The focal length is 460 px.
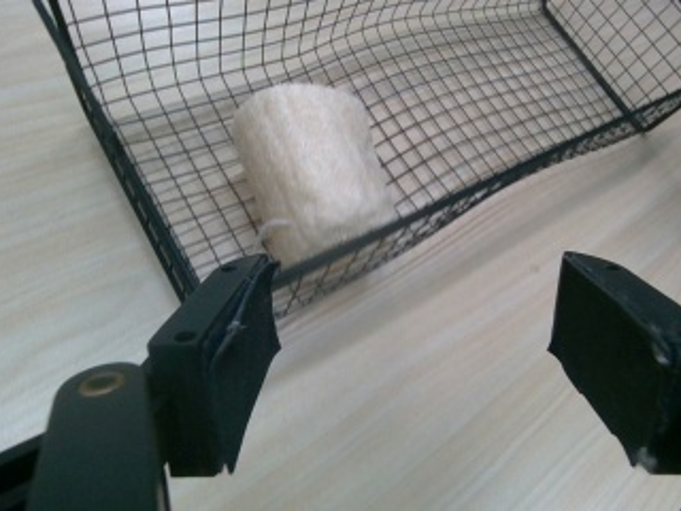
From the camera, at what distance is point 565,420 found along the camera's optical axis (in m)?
0.247

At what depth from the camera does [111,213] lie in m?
0.231

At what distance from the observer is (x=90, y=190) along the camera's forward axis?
23.3cm

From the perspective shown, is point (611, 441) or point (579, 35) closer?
point (611, 441)

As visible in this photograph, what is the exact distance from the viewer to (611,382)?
7.8 centimetres

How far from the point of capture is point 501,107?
0.328 metres

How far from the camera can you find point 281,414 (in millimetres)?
216

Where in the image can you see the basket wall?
(143,201)

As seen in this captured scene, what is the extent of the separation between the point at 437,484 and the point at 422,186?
16.6 cm

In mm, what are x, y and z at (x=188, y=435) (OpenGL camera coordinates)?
(-23, -27, -71)

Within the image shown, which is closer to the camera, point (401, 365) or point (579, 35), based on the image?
point (401, 365)

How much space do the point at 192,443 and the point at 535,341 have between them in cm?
23.4

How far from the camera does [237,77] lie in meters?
0.280

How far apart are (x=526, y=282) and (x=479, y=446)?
0.335ft

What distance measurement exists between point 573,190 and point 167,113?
26.7 cm

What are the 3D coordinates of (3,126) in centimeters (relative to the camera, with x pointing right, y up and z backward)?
(-16.4, 6.3, -23.4)

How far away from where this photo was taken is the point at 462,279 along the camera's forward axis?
0.872 feet

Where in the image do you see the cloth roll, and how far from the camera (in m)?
(313, 169), 0.195 m

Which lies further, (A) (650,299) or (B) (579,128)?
(B) (579,128)
